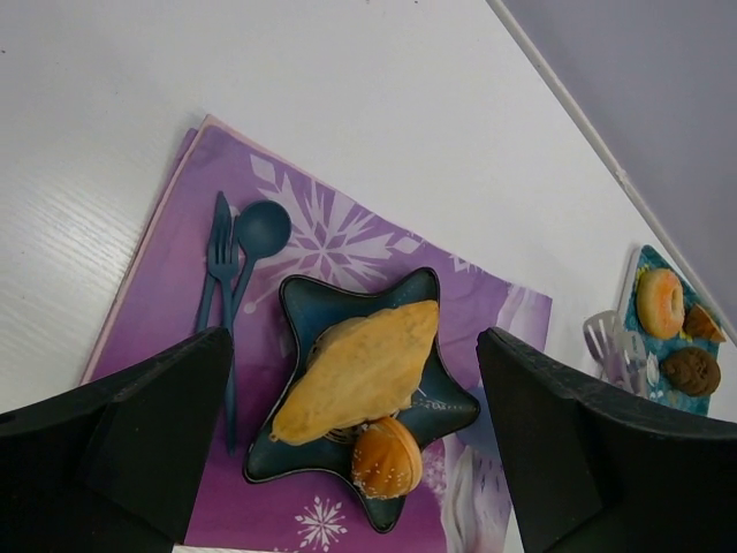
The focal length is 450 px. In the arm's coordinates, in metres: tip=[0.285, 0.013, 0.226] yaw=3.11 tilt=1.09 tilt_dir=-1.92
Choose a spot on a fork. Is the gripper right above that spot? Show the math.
Fork: pixel (221, 248)
Where the gripper would land: (213, 334)
Gap right in the image ≈ 0.003 m
Gap up in the image ≈ 0.064 m
Image right, in the arm's axes = (cos(yaw), sin(yaw)) = (cos(3.11), sin(3.11)) = (-1.000, 0.032)
Image up, in the arm's axes = (-sin(yaw), cos(yaw)) = (-0.032, -1.000)
Move = gap right × image right + gap up × image up = 0.003 × (-1.000, 0.032) + 0.064 × (-0.032, -1.000) = (-0.005, -0.064) m
New position = tip + move = (0.285, 0.013) + (-0.005, -0.064) = (0.280, -0.051) m
Distance to move = √((-0.005)² + (-0.064)²) = 0.064 m
Lined up (within 0.02 m)? 0.064 ≥ 0.02, so no
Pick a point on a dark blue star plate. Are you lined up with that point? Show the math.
Dark blue star plate: pixel (316, 305)
Where the gripper would land: (213, 334)
Gap right in the image ≈ 0.070 m
Gap up in the image ≈ 0.022 m
Image right, in the arm's axes = (cos(yaw), sin(yaw)) = (cos(3.11), sin(3.11)) = (-1.000, 0.032)
Image up, in the arm's axes = (-sin(yaw), cos(yaw)) = (-0.032, -1.000)
Move = gap right × image right + gap up × image up = 0.070 × (-1.000, 0.032) + 0.022 × (-0.032, -1.000) = (-0.071, -0.020) m
New position = tip + move = (0.285, 0.013) + (-0.071, -0.020) = (0.214, -0.007) m
Distance to move = √((-0.071)² + (-0.020)²) = 0.074 m
Lined up (within 0.02 m)? 0.074 ≥ 0.02, so no
